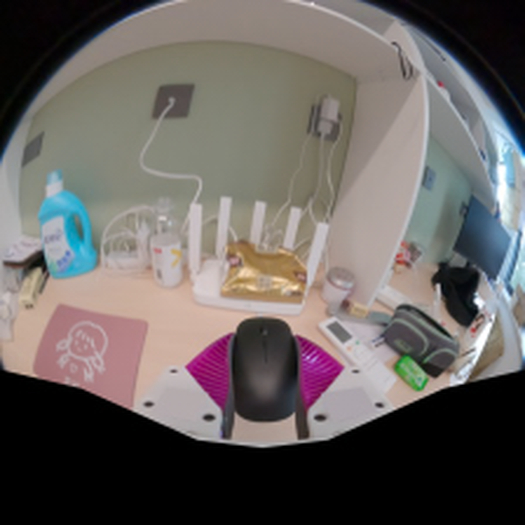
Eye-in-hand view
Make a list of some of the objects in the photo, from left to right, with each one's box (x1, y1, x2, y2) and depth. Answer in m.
1. clear plastic bottle: [150, 197, 183, 288]; 0.358 m
2. white wifi router: [188, 197, 328, 314]; 0.413 m
3. gold foil package: [220, 241, 307, 305]; 0.371 m
4. white remote control: [319, 316, 396, 391]; 0.316 m
5. glass jar: [321, 267, 354, 305]; 0.422 m
6. green packet: [394, 356, 429, 391]; 0.274 m

